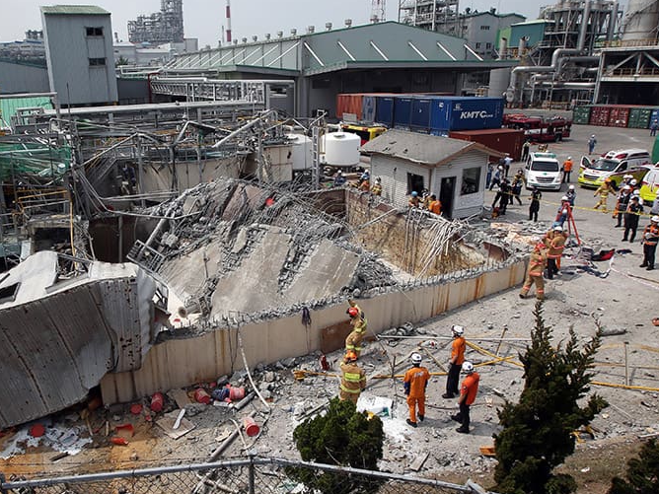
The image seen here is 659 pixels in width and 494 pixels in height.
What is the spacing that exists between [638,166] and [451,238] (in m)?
14.2

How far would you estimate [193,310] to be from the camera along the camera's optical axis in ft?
41.7

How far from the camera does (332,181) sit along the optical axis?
77.4ft

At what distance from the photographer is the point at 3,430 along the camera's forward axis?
815cm

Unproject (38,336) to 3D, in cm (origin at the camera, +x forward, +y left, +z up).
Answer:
(773, 467, -144)

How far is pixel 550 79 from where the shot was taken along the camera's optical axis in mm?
57925

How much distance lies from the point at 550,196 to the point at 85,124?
19.7 meters

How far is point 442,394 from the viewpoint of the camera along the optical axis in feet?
30.3

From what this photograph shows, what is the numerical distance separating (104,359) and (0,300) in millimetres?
1924

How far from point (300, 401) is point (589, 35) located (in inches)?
2539

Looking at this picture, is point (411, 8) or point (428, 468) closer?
point (428, 468)

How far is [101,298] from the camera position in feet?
26.4

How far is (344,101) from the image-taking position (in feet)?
130

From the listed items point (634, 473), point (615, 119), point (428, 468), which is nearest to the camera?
point (634, 473)

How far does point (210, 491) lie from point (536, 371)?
4.60 m

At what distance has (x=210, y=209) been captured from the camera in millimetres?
16052

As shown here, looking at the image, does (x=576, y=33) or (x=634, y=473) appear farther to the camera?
(x=576, y=33)

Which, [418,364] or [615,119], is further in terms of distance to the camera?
[615,119]

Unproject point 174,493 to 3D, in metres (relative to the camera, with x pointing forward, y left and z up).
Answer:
(6.96, 2.20, -3.48)

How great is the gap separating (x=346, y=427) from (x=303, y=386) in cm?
489

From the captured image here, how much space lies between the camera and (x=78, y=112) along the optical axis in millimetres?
19974

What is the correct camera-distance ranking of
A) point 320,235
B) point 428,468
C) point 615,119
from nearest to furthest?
point 428,468 < point 320,235 < point 615,119

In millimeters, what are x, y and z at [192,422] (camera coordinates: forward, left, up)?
(8723, 2405, -3084)
